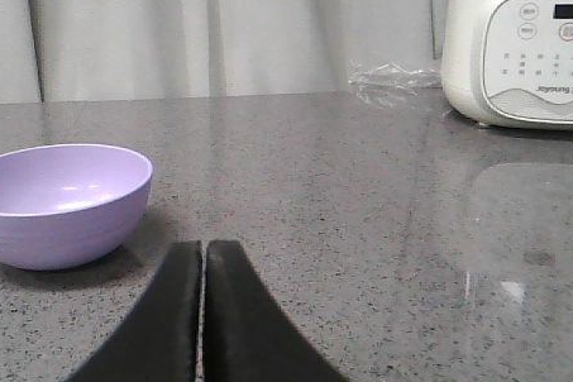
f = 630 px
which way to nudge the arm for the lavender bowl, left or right Left
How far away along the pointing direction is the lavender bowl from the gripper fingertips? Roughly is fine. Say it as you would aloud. Twenty-two centimetres
